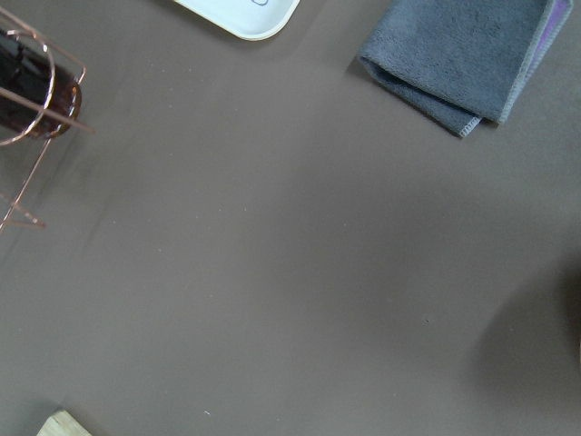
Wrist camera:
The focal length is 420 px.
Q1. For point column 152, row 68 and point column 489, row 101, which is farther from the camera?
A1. point column 152, row 68

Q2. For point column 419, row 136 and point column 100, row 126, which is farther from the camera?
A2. point column 100, row 126

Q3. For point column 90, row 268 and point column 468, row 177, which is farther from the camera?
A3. point column 90, row 268

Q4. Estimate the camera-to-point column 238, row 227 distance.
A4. 0.372 m

